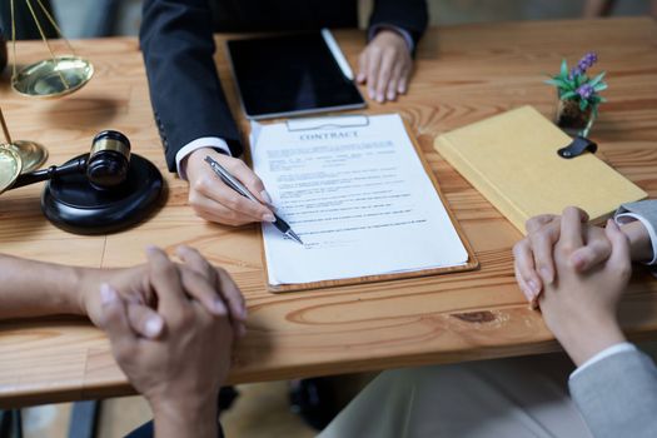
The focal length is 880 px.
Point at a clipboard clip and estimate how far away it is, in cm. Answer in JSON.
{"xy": [328, 123], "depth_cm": 112.0}
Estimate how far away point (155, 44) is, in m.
1.155
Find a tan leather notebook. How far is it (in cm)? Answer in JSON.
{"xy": [532, 169], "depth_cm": 103.6}
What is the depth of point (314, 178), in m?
1.032
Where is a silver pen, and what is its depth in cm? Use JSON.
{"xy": [249, 195], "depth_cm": 96.0}
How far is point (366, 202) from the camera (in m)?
1.005
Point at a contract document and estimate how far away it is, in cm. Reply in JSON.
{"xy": [351, 202], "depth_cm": 100.3}
